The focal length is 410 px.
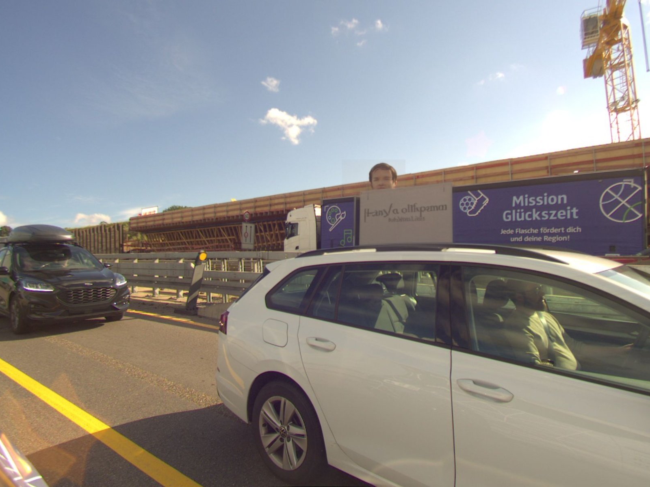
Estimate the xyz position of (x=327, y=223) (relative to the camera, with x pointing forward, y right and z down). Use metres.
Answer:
(21.25, 0.12, -1.04)

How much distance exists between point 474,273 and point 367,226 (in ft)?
58.1

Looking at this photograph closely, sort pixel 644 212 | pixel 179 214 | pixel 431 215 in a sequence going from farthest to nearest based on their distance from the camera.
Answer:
pixel 179 214, pixel 431 215, pixel 644 212

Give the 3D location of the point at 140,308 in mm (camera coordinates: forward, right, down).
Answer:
(10304, -4691, 1615)

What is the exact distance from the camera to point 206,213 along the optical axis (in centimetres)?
3753

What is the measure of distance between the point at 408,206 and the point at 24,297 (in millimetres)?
14688

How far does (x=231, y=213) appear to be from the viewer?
3526 centimetres

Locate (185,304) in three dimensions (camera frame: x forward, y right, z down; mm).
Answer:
(10510, -3618, 1531)

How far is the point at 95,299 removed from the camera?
25.2 ft

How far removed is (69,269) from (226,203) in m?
27.8

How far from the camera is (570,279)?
1709 mm

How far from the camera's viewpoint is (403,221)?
18492 millimetres

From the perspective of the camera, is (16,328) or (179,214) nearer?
(16,328)

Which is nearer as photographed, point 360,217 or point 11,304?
point 11,304

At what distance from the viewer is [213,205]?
36879 millimetres

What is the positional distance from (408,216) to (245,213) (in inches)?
636

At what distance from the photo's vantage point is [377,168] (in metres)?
26.0

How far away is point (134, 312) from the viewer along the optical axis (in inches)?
384

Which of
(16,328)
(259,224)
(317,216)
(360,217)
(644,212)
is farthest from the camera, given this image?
(259,224)

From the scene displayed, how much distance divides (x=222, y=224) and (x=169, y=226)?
24.2 feet

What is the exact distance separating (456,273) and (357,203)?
1804 cm

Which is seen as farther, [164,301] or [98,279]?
[164,301]

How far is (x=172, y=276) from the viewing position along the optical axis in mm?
11360
